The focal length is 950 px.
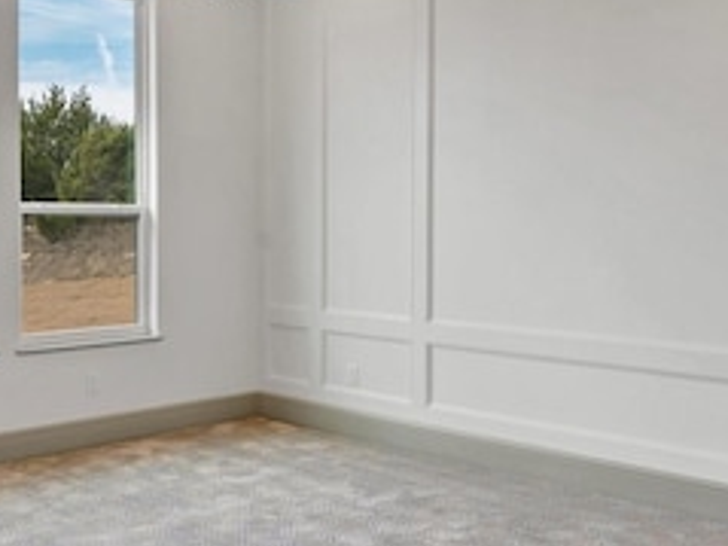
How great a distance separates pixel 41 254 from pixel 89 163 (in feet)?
2.08

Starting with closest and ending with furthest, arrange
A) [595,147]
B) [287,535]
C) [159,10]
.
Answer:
1. [287,535]
2. [595,147]
3. [159,10]

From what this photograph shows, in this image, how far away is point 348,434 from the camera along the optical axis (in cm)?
588

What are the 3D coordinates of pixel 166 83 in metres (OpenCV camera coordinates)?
(-1.25, -1.19, 5.80)

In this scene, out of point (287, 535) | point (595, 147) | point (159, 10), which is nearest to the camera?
point (287, 535)

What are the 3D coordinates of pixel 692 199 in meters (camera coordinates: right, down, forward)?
(1.47, -0.34, 4.46)

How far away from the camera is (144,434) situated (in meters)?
5.74

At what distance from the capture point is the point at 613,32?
184 inches

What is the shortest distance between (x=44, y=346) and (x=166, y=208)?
1.15 meters

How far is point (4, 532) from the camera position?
3954 millimetres

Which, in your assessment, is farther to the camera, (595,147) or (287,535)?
(595,147)

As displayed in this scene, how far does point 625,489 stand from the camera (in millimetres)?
4688

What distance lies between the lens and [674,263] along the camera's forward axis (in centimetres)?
453

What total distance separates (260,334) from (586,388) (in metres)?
2.37

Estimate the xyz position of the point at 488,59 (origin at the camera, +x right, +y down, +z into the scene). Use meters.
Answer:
(0.65, -1.15, 5.14)

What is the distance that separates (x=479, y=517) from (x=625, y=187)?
5.59 feet

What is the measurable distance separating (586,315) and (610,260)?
0.30 metres

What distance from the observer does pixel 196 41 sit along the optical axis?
5942 millimetres

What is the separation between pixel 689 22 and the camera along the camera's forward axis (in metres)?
4.44

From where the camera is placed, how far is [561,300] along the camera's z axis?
16.2ft

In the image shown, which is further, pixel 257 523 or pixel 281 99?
pixel 281 99

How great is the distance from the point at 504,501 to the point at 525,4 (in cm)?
250

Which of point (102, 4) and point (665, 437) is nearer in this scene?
point (665, 437)
